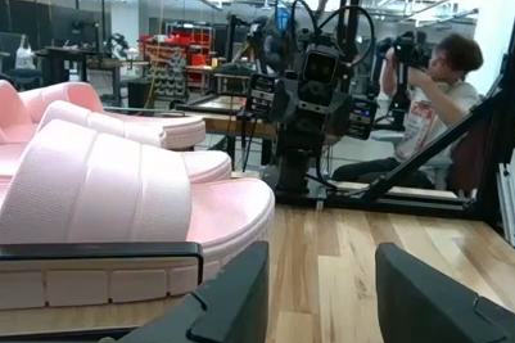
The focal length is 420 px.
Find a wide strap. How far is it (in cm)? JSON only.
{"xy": [100, 185], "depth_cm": 16.9}
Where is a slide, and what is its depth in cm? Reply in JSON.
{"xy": [80, 199], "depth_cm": 16.3}
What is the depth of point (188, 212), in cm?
18.1
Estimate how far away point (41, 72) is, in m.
4.694
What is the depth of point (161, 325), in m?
0.065
